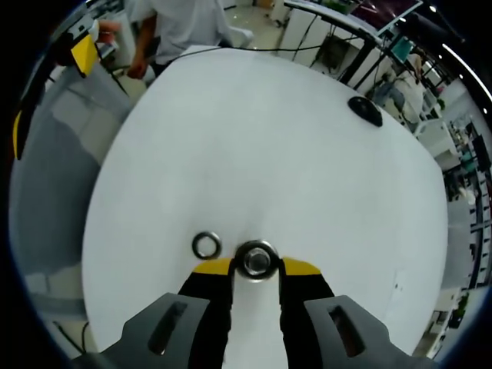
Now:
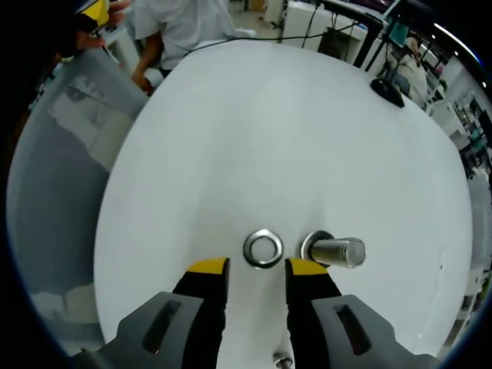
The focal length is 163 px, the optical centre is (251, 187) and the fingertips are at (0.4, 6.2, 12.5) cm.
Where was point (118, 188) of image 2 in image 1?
[107, 185]
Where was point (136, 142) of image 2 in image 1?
[125, 144]
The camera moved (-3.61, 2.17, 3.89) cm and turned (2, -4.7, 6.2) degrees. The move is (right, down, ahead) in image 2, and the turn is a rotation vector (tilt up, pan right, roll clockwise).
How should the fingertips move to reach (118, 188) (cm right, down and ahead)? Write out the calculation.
Match in image 1: (107, 185)
Lens distortion: too large to triangulate
Depth by eye: about 15.1 cm
Right of the camera: about -16.5 cm
Down from the camera: about 0.1 cm
Offset = (right, down, depth) - fingertips = (-16.5, 0.1, 15.1) - (0.4, 6.2, 12.5) = (-16.9, -6.1, 2.6) cm
Is that point where the fingertips would close? no
